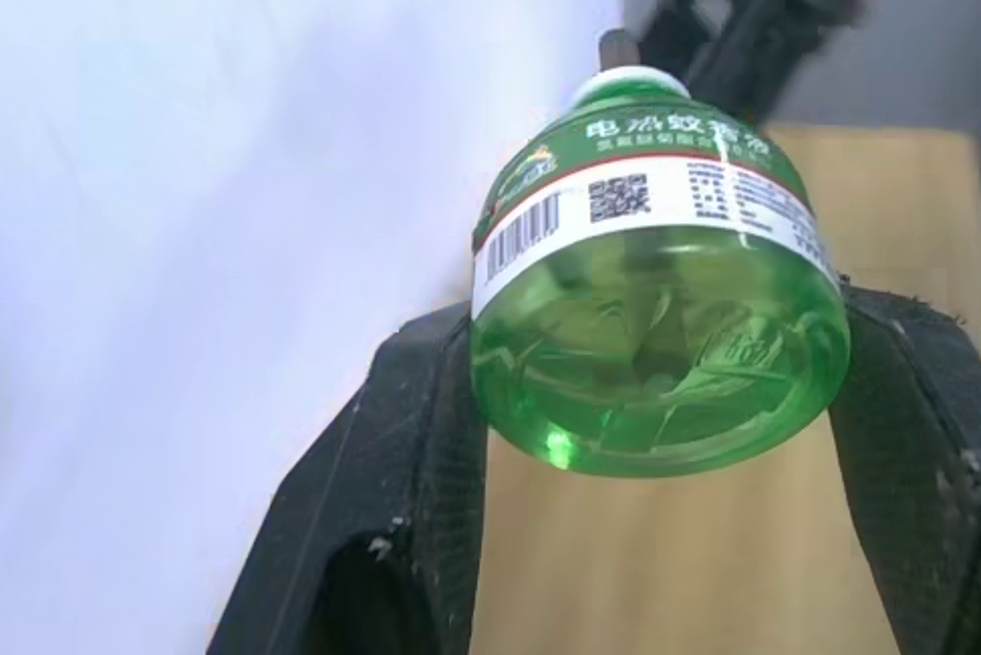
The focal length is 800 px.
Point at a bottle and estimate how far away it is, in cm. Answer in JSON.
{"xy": [657, 287], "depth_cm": 7.6}
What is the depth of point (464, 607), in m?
0.07
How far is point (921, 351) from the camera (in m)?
0.08
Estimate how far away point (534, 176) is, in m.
0.09
